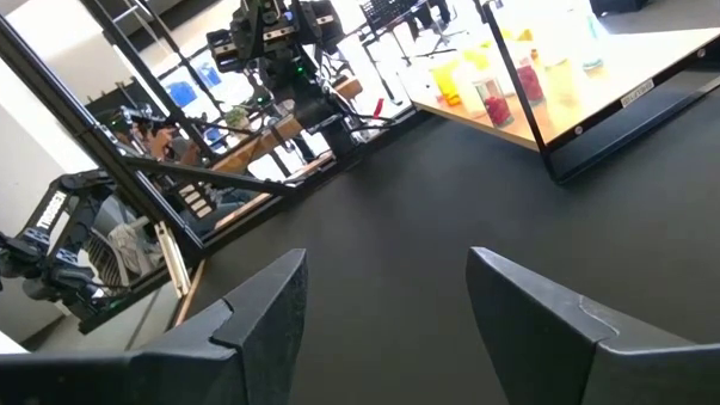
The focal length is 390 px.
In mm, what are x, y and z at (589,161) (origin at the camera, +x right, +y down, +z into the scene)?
(219, -39, 368)

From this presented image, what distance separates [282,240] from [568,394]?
56.1 centimetres

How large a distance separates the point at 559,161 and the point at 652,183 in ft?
0.31

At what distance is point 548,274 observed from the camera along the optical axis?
11.09 inches

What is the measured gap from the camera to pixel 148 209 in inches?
30.05

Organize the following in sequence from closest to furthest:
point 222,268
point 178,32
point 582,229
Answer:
point 582,229, point 222,268, point 178,32

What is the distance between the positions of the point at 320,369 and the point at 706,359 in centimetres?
31.1

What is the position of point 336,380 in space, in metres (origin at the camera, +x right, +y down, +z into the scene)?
(-0.019, 0.140, 0.303)

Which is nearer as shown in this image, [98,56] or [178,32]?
[98,56]

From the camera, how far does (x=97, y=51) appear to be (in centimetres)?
303.3

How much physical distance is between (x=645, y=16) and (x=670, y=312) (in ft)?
11.03

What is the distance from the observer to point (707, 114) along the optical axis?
335 millimetres

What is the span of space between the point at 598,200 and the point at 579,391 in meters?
0.30

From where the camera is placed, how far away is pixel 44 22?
115.31 inches

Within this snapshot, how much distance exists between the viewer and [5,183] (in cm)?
289.7

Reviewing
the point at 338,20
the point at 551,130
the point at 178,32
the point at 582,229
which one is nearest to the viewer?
the point at 582,229

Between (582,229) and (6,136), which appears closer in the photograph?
(582,229)

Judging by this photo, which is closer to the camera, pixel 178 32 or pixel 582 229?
pixel 582 229

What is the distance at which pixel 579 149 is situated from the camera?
38.8 centimetres

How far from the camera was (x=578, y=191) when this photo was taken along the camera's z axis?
0.34 meters

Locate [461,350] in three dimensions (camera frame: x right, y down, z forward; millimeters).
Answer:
(70, 102, 267)

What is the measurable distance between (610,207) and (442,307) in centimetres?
15.5

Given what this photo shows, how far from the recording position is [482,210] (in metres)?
0.39
